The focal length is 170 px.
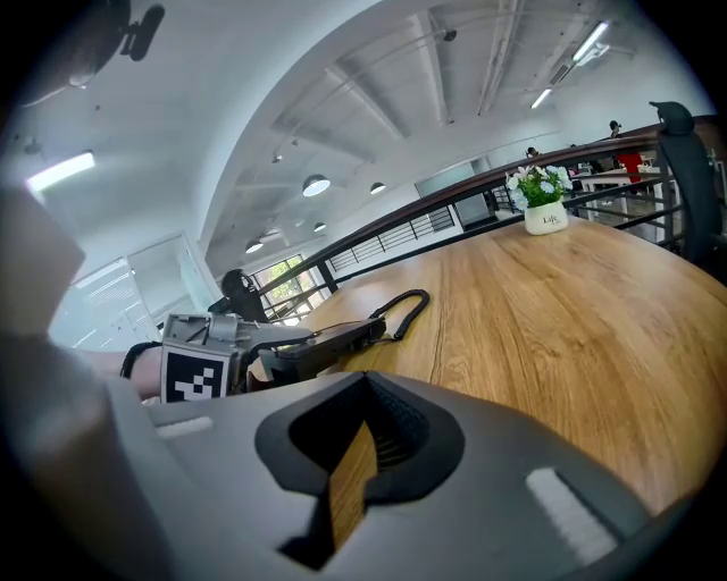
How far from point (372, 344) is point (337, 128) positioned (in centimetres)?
479.4

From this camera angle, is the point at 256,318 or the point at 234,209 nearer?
the point at 256,318

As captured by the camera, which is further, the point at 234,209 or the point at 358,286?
the point at 234,209

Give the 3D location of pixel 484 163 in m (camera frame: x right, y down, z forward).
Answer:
(4.085, -4.323, 4.567)

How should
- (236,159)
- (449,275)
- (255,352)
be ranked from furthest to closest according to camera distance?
1. (236,159)
2. (449,275)
3. (255,352)

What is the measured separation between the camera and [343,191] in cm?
592.7

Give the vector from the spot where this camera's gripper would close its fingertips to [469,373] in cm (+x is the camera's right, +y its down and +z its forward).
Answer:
(12.3, 4.5, 6.0)

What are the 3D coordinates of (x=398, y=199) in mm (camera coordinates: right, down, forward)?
(1142, -3294, 5957)

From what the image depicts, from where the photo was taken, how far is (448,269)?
46.7 centimetres

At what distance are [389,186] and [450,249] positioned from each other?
635.2 centimetres

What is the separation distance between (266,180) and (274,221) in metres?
1.733

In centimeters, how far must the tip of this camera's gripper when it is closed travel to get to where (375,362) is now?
17.1

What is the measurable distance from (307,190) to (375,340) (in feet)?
10.650

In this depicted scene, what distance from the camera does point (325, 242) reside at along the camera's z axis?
6993mm

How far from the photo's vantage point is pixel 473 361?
0.179 m

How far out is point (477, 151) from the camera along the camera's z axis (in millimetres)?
4225

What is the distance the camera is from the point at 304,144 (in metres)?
3.083

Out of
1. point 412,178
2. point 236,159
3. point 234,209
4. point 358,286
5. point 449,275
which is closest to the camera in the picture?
point 449,275

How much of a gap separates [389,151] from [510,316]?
6493 millimetres

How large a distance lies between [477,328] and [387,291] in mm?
327

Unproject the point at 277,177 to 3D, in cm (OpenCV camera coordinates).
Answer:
(-229.7, -282.2, 369.1)

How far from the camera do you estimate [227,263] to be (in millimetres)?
4190

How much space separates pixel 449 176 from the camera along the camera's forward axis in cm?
525.3

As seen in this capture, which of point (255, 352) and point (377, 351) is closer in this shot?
point (255, 352)

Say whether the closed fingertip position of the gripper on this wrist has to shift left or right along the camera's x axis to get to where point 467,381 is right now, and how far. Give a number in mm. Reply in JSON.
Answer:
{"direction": "right", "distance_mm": 117}

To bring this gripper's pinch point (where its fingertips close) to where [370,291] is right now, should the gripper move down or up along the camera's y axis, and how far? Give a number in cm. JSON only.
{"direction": "up", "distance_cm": 4.0}

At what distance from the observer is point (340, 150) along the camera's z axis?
3.892m
